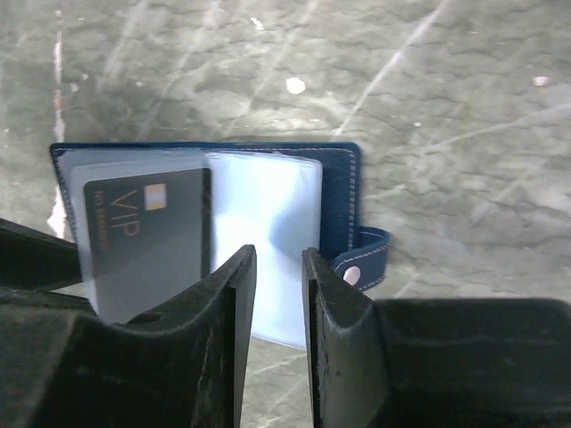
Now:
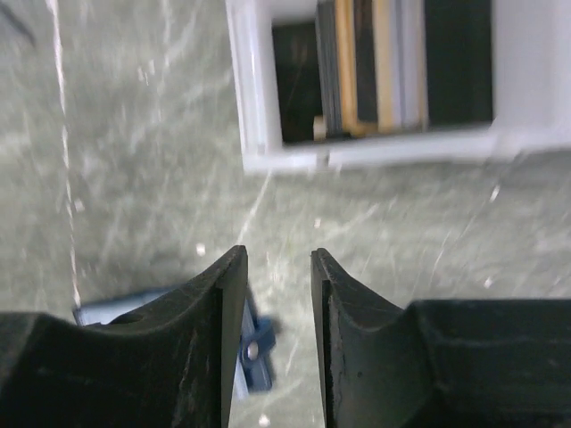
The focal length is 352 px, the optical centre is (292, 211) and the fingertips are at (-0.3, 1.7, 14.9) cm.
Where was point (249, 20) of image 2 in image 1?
out of view
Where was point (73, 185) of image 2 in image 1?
out of view
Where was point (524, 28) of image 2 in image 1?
out of view
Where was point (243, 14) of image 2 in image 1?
out of view
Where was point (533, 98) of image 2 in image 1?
out of view
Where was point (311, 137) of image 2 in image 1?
out of view
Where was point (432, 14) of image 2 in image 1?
out of view
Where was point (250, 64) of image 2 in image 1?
out of view
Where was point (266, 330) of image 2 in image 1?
[377, 248]
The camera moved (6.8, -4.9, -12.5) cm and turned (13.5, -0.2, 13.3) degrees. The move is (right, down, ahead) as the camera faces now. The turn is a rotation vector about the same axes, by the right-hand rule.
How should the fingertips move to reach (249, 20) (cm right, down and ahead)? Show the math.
In image 1: out of view, so can't triangulate
Estimated depth ~ 22.0 cm
Right of the camera = (x - centre x) * depth / focal length = (249 - 292) * 22.0 / 352 = -2.7 cm
Down from the camera = (y - centre y) * depth / focal length = (20 - 211) * 22.0 / 352 = -11.9 cm
Offset = (right, down, depth) - fingertips = (-2.7, -11.9, 22.0) - (-0.3, 1.7, 14.9) = (-2.4, -13.6, 7.1) cm
Is that point where the fingertips would close? no
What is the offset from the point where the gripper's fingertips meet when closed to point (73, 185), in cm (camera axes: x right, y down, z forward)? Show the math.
In image 1: out of view, so can't triangulate
Estimated depth ~ 29.3 cm
Right of the camera ~ -18.4 cm
Down from the camera ~ -2.2 cm
Offset = (right, down, depth) - fingertips = (-18.4, -2.2, 29.3) - (-0.3, 1.7, 14.9) = (-18.1, -3.9, 14.4) cm
Is that point where the fingertips would close? no
